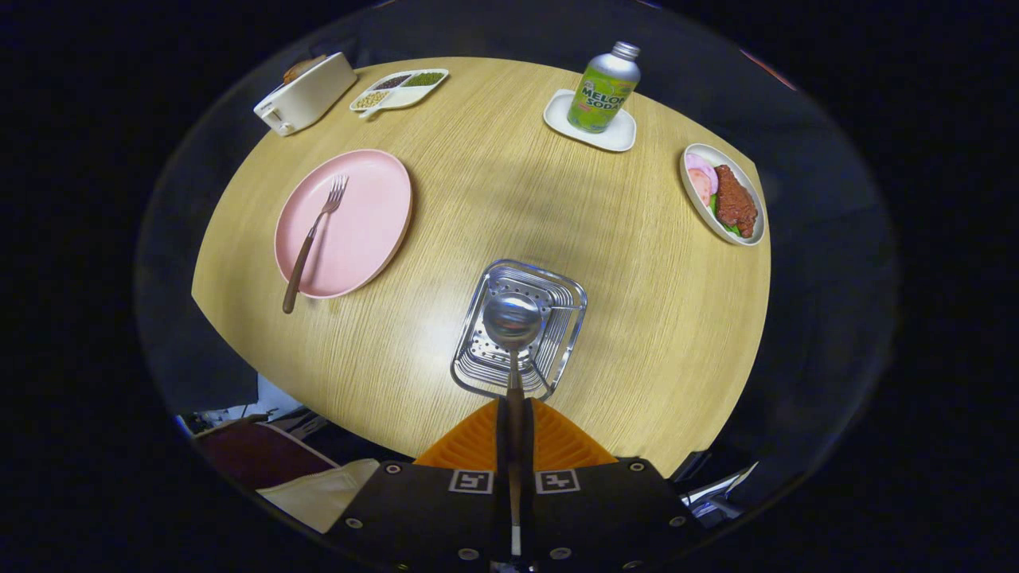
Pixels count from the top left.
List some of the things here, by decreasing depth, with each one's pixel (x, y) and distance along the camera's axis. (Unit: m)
- white divided plate: [619, 136]; 0.269 m
- pink plate: [352, 243]; 0.242 m
- fork with brown handle: [340, 183]; 0.239 m

